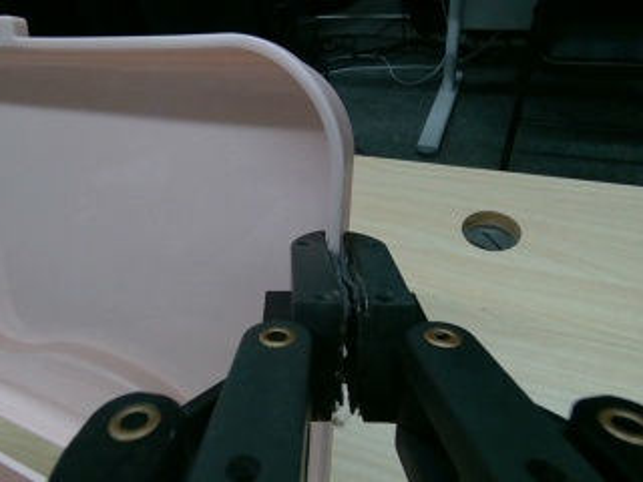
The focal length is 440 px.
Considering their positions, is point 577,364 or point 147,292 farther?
point 577,364

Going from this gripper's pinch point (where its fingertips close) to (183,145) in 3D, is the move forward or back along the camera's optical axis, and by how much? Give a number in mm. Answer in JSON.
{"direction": "forward", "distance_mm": 49}

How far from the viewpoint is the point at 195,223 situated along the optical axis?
169 millimetres

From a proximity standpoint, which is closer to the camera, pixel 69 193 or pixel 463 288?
pixel 69 193

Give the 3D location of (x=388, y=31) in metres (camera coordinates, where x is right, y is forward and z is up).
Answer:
(0.325, 2.133, 1.020)

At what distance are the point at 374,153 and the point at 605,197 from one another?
45.22 inches

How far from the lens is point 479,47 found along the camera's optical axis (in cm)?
174.0

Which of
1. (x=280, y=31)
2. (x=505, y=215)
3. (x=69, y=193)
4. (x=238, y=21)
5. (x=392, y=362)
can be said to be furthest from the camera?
(x=280, y=31)

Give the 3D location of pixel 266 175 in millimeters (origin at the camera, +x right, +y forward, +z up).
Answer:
(-19, 150, 23)

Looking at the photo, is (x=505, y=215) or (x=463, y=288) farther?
(x=505, y=215)

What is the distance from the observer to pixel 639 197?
40.5 centimetres

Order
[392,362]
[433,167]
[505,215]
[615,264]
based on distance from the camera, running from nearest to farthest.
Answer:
1. [392,362]
2. [615,264]
3. [505,215]
4. [433,167]

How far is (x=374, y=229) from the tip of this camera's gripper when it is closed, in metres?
0.307

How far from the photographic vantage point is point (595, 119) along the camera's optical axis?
4.928 feet

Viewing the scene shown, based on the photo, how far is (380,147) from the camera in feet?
5.065

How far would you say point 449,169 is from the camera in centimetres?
46.2

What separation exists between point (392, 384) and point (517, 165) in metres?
1.491

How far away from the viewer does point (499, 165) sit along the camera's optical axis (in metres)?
1.413

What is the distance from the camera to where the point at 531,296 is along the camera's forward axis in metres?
0.349

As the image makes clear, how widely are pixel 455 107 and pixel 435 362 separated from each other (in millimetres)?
1739

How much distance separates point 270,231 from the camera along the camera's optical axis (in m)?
0.160

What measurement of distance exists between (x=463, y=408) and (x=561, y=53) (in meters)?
1.205

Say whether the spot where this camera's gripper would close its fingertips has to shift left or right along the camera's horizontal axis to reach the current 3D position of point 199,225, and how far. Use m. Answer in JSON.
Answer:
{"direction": "left", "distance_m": 0.050}

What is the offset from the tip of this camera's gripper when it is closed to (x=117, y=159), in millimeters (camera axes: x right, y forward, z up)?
(-85, 60, 40)

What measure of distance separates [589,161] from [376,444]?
55.30 inches

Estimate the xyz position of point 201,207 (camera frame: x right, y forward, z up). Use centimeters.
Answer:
(-4.6, 16.7, 1.3)

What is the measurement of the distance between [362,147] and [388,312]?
1524 millimetres
